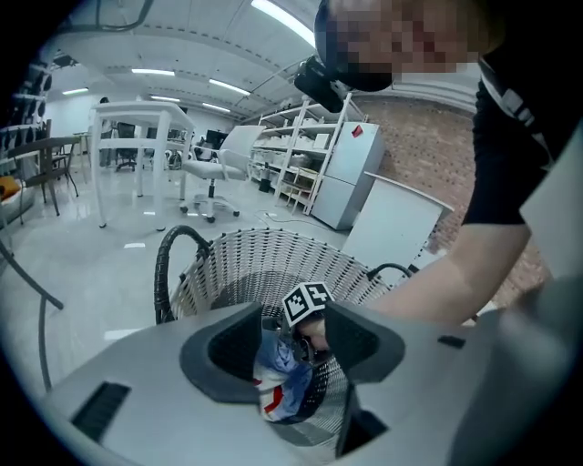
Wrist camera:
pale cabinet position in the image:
<352, 178>
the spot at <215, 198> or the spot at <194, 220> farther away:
spot at <215, 198>
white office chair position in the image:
<211, 172>
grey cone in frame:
NO
